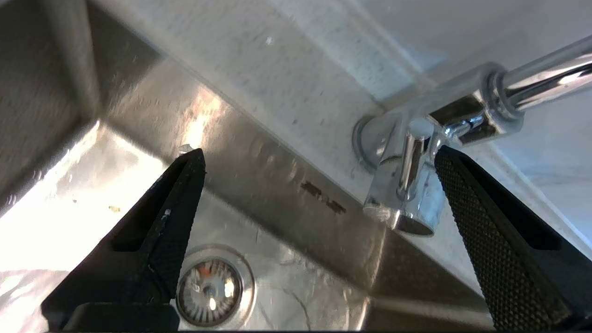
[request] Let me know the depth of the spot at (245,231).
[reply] The distance from the camera to the spot at (245,231) is 16.6 inches.
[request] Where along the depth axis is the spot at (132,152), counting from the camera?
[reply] The camera's distance to the spot at (132,152) comes out to 14.5 inches.
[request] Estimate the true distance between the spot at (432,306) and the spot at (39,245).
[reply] The distance of the spot at (432,306) from the spot at (39,245) is about 17.7 inches.
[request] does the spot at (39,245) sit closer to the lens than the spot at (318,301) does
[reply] yes
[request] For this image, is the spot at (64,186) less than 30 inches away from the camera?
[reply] yes
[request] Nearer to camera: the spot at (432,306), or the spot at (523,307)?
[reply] Between the spot at (432,306) and the spot at (523,307), the lens is nearest to the spot at (523,307).
